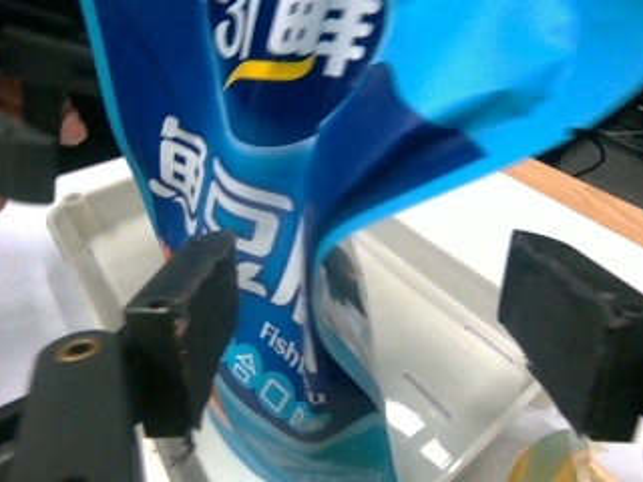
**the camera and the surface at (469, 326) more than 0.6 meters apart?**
no

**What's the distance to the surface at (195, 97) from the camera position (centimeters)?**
roughly 14 centimeters

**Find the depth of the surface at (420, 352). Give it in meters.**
roughly 0.27 meters

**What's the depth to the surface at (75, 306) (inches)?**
roughly 12 inches

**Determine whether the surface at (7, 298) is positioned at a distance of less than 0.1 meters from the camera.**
no

